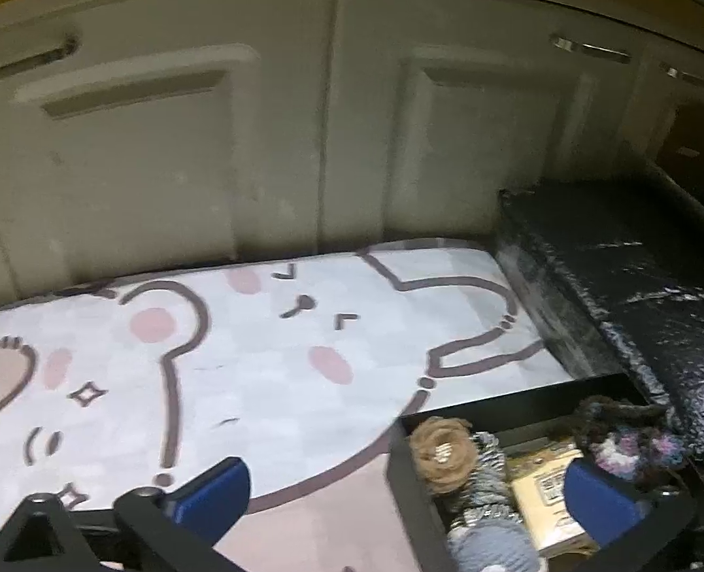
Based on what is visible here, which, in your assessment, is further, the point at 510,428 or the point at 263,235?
the point at 263,235

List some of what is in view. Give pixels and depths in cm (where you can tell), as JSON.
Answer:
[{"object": "striped hair tie", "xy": [487, 483]}, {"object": "black box", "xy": [418, 518], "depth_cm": 26.7}, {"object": "tan card pack", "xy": [549, 492], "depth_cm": 27.3}, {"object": "brown fabric flower", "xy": [441, 453], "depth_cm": 28.4}, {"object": "mat", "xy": [251, 368], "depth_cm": 40.4}]

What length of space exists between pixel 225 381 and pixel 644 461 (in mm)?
326

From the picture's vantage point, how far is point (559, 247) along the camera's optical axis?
1.447 feet

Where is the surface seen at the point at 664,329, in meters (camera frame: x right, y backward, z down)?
(0.268, -0.358, 0.031)

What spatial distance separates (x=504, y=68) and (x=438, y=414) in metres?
0.343

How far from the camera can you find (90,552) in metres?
0.067

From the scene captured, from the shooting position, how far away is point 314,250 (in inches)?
21.06

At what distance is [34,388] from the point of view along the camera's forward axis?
37.2 cm

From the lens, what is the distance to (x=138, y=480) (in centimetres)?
31.5

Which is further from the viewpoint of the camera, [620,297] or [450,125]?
[450,125]

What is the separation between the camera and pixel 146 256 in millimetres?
482

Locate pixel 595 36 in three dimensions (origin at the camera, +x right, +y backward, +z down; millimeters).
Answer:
(244, -419, -273)

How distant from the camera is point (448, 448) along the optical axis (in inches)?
11.23

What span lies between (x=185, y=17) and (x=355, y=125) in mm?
190

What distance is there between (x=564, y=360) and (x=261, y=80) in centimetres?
37.4

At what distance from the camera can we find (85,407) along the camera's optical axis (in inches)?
14.20
